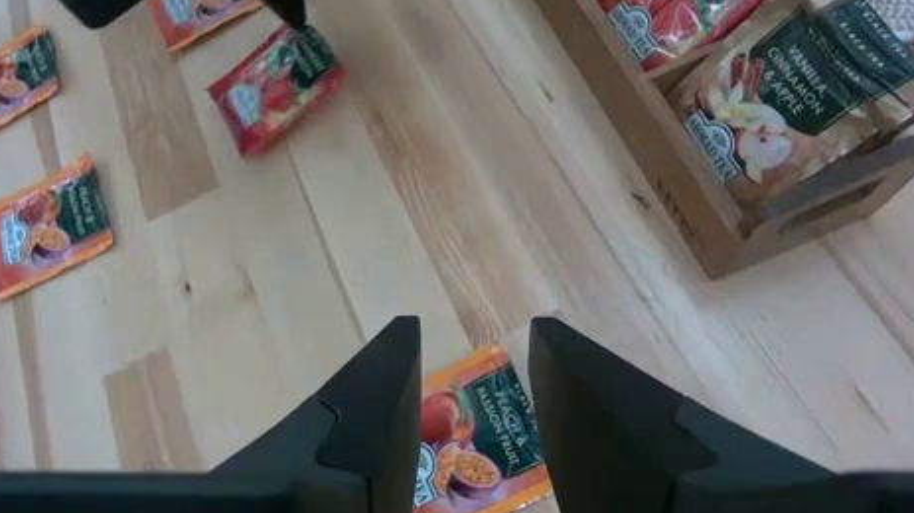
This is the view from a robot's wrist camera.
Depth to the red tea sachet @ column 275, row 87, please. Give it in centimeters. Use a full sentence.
The red tea sachet @ column 275, row 87 appears at a camera distance of 36.7 centimeters.
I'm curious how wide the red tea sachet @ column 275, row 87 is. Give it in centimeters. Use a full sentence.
Measured across, the red tea sachet @ column 275, row 87 comes to 7.2 centimeters.
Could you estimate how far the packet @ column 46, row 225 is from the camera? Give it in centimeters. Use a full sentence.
The range from the camera to the packet @ column 46, row 225 is 36.9 centimeters.
